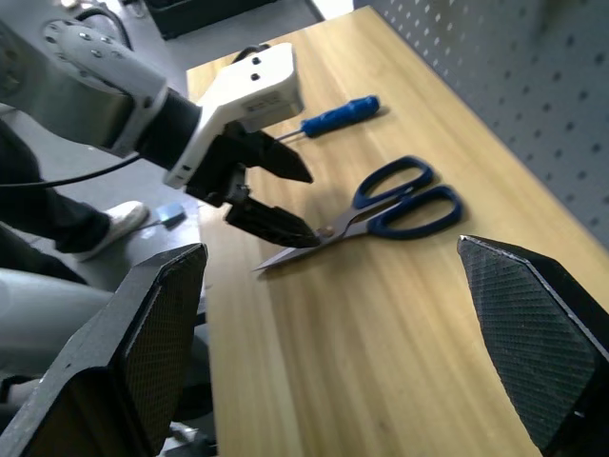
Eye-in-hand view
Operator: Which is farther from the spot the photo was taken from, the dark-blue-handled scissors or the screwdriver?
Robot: the screwdriver
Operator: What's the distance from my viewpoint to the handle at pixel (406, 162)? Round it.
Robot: 14 inches
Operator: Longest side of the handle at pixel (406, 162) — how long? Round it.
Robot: 3 inches
